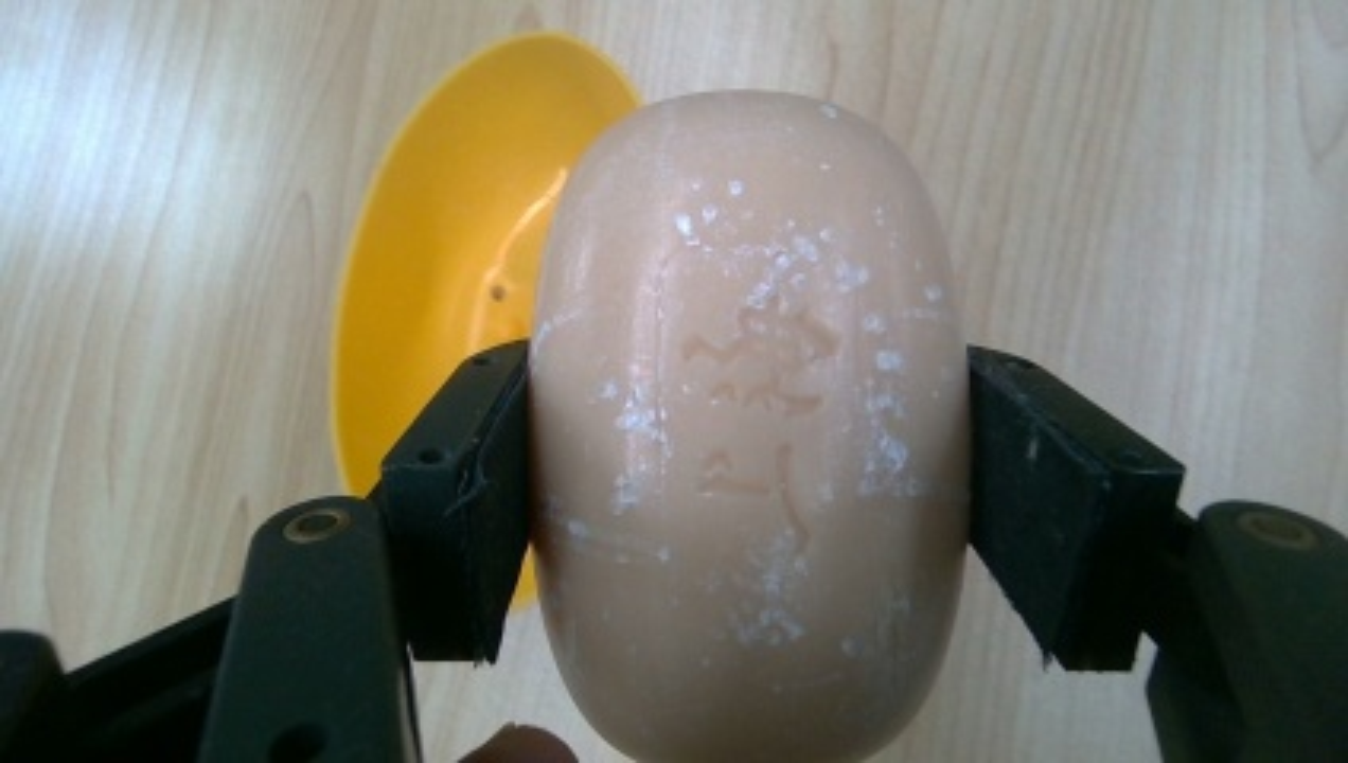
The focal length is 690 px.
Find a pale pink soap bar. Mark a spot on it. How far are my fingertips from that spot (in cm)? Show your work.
Where the fingertips would meet: pixel (733, 427), depth ≈ 11.4 cm
Pale pink soap bar: pixel (751, 373), depth ≈ 7.0 cm
Ahead = object depth − fingertip depth = 7.0 − 11.4 = -4.4 cm
Right of the fingertips ≈ -0.2 cm
Down from the fingertips ≈ -0.8 cm
Distance = √(ahead² + right² + down²) = √((-4.4)² + (-0.2)² + (-0.8)²) = 4.5 cm
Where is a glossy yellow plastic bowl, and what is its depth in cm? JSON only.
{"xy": [497, 135], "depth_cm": 15.9}
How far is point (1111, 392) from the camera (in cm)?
17.8
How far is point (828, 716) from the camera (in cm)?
7.2
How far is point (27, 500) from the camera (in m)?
0.22
